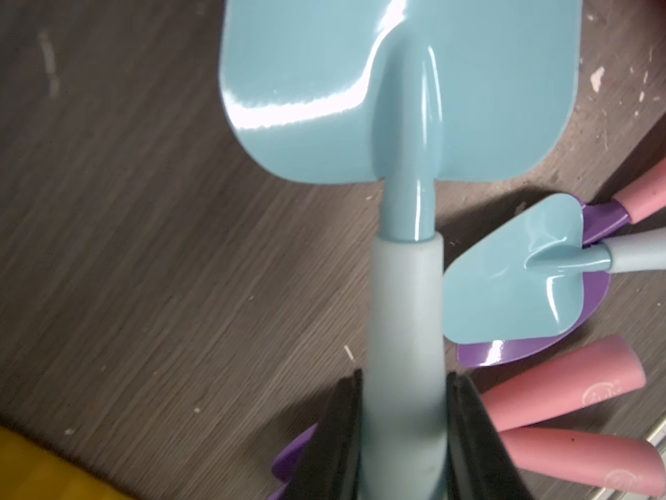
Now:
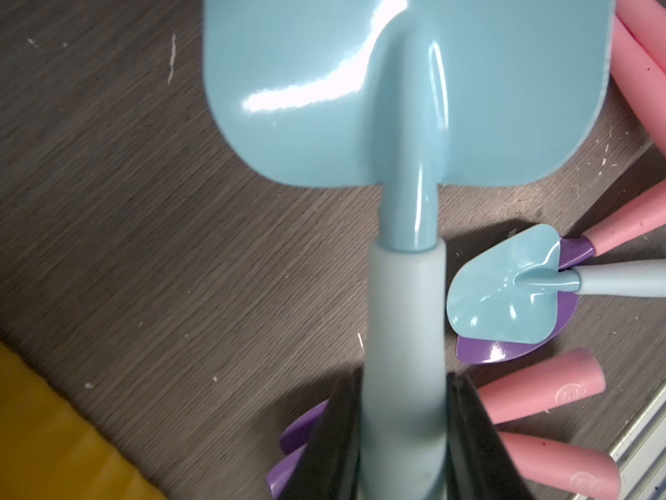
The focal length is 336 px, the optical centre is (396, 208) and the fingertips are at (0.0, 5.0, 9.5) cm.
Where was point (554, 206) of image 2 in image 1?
[575, 166]
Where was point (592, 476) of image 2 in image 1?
[631, 474]
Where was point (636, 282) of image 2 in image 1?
out of view
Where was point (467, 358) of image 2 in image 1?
[470, 364]
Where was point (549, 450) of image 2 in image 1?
[579, 445]
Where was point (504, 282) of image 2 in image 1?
[513, 268]
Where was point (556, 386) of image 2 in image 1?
[583, 385]
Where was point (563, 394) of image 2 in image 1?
[592, 395]
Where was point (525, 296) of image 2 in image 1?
[540, 281]
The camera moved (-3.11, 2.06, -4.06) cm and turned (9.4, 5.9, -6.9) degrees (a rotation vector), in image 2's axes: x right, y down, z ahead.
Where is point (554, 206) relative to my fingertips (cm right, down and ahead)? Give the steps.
In image 1: (575, 166)
Lens distortion: small
With the camera's turn undone = (575, 166) rotated by (-9.4, -5.9, 6.9) degrees = (533, 241)
Parallax in y = 241 - 206 = 35 px
Pixels from centre = 241 - 208 = 33 px
Depth = (focal length × move down - pixels from centre × move ahead) / parallax = (336 × 2.06 - 33 × (-4.06)) / 35 = (692.16 - (-133.98)) / 35 = 826.14 / 35 = 23.6 cm
Right of the camera = (x - centre x) × depth / focal length = (554 - 396) × 23.6 / 336 = 11.1 cm
Down from the camera = (y - centre y) × depth / focal length = (206 - 208) × 23.6 / 336 = -0.1 cm
Offset = (right, down, depth) - fingertips = (11.1, -0.1, 23.6) - (0.0, 5.0, 9.5) = (11.1, -5.1, 14.1) cm
Between the fingers? no
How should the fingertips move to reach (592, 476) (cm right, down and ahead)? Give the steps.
In image 1: (631, 474)
Lens distortion: small
With the camera's turn undone = (631, 474) rotated by (-9.4, -5.9, 6.9) degrees = (577, 584)
Parallax in y = 584 - 476 = 108 px
Pixels from centre = 584 - 208 = 376 px
Depth = (focal length × move down - pixels from centre × move ahead) / parallax = (336 × 2.06 - 376 × (-4.06)) / 108 = (692.16 - (-1526.56)) / 108 = 2218.72 / 108 = 20.5 cm
Right of the camera ≈ 11.9 cm
Down from the camera ≈ 15.3 cm
Offset = (right, down, depth) - fingertips = (11.9, 15.3, 20.5) - (0.0, 5.0, 9.5) = (11.9, 10.3, 11.0) cm
Between the fingers? no
